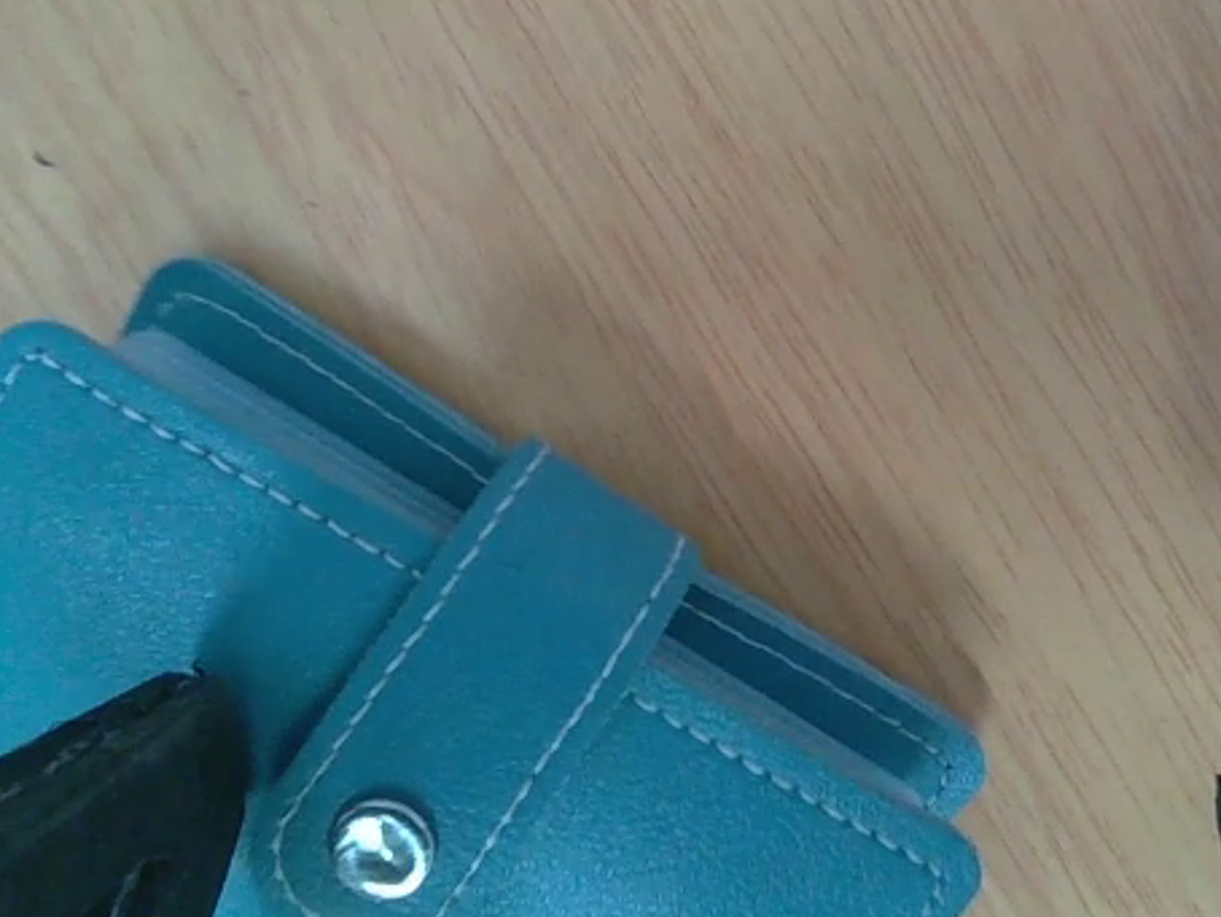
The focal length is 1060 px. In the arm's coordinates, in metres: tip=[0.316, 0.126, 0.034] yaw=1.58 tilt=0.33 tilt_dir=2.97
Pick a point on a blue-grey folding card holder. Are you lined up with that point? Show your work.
Blue-grey folding card holder: pixel (681, 805)
Going straight down, the gripper lands at: (728, 723)
Error right in the image ≈ -0.005 m
Error up in the image ≈ -0.008 m
Image right, in the arm's axes = (cos(yaw), sin(yaw)) = (cos(1.58), sin(1.58)) = (-0.009, 1.000)
Image up, in the arm's axes = (-sin(yaw), cos(yaw)) = (-1.000, -0.009)
Move = error right × image right + error up × image up = -0.005 × (-0.009, 1.000) + (-0.008) × (-1.000, -0.009) = (0.008, -0.005) m
Goal = tip + move = (0.316, 0.126) + (0.008, -0.005) = (0.324, 0.121) m
Length of the move = √(0.008² + (-0.005)²) = 0.009 m
Lined up (within 0.02 m)? 0.009 < 0.02, so yes
